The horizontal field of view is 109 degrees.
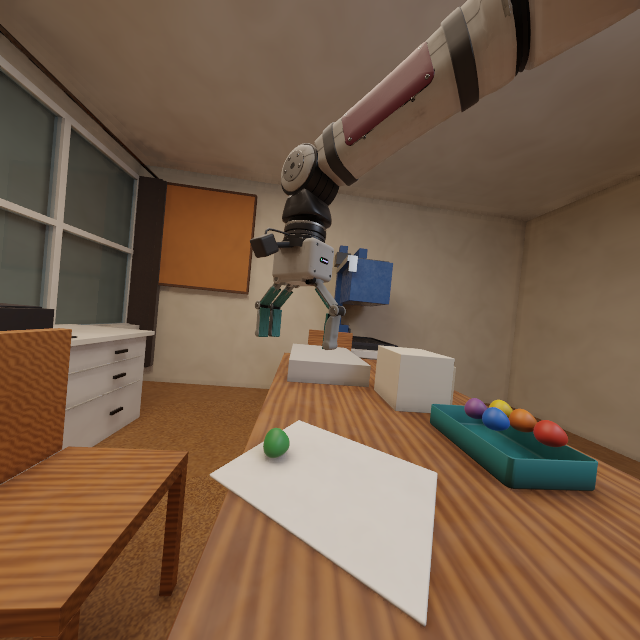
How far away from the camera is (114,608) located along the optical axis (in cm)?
74.0

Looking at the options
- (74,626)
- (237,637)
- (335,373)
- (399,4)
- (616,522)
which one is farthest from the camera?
(399,4)

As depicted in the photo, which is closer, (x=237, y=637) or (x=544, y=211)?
(x=237, y=637)

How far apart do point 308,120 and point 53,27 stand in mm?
1689

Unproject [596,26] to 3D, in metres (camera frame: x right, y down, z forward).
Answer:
(0.202, -0.214, 0.164)

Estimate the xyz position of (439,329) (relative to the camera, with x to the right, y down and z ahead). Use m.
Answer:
(1.698, 0.135, 3.194)

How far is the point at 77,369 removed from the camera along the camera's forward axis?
1.361 m

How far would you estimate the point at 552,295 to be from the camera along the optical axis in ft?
9.333

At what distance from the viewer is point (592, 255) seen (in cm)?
248.6

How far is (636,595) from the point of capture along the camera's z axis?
219mm

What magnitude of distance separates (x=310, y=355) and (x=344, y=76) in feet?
6.421

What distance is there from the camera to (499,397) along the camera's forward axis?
10.826ft

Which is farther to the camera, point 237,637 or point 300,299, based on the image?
point 300,299

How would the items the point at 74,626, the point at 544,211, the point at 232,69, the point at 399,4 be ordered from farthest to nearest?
the point at 544,211 → the point at 232,69 → the point at 399,4 → the point at 74,626

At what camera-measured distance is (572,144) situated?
1.926 m

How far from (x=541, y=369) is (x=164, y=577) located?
400.0cm

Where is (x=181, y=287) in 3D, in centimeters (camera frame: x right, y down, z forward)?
(-171.7, -40.3, 278.6)

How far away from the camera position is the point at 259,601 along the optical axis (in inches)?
7.36

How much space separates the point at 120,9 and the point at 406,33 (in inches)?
65.98

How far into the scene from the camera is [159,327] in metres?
2.858

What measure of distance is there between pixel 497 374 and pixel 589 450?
4.030 ft

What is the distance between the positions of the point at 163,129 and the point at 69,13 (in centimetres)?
84.2

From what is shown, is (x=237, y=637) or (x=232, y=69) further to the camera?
(x=232, y=69)
